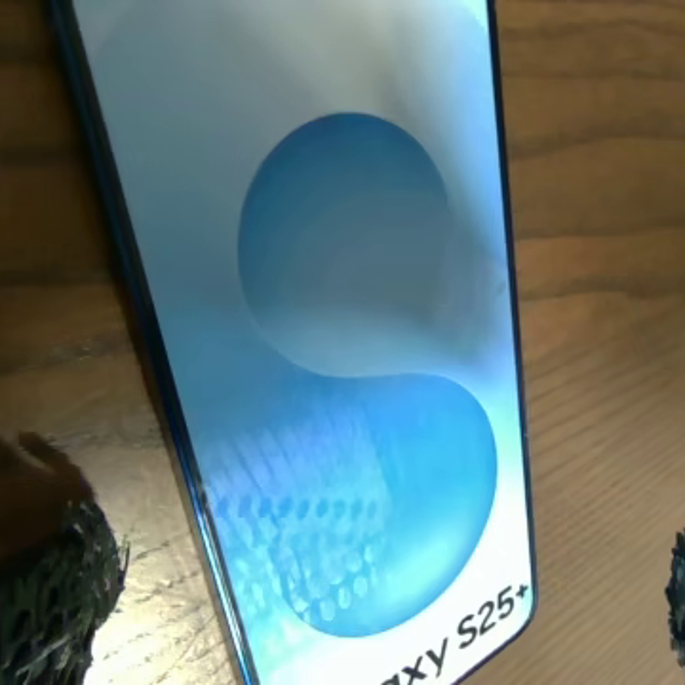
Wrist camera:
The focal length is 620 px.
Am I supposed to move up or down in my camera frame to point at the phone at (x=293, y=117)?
up
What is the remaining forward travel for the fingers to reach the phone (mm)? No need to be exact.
24 mm
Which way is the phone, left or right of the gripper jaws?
left
